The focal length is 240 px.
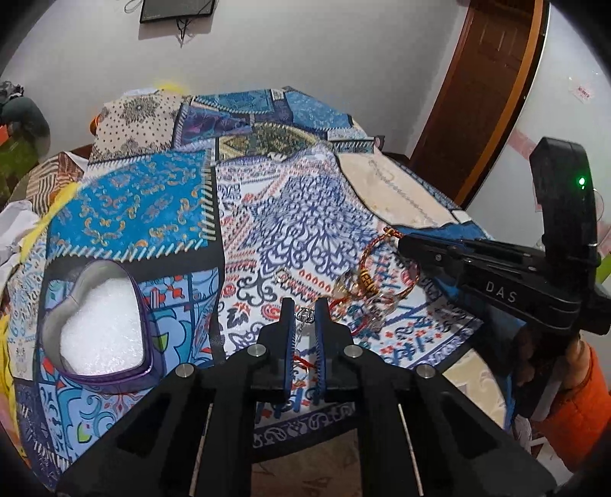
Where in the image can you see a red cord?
(302, 361)

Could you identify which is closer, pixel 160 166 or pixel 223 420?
pixel 223 420

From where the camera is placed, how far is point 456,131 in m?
1.44

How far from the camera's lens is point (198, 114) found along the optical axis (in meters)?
0.49

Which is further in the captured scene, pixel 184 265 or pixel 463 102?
pixel 463 102

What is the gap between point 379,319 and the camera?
0.14 meters

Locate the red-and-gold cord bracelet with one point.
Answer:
(382, 245)

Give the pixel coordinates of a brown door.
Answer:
[481, 92]

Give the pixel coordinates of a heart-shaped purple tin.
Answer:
[101, 325]

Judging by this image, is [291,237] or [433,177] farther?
[433,177]

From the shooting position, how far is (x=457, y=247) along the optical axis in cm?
13.3

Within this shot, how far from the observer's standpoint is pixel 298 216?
190mm

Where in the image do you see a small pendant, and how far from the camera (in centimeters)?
(306, 315), 14.0 centimeters

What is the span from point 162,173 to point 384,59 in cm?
177.8

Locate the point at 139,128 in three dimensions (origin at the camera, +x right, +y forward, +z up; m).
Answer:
(-0.378, 0.381, 0.267)

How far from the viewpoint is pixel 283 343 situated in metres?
0.09

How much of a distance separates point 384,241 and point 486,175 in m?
1.20

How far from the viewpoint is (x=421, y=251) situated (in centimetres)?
16.3

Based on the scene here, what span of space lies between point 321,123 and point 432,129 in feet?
5.46

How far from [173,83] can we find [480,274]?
1.52 meters

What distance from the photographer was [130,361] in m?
0.10

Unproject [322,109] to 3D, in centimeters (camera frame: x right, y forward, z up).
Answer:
(5.4, 67.4, 44.8)
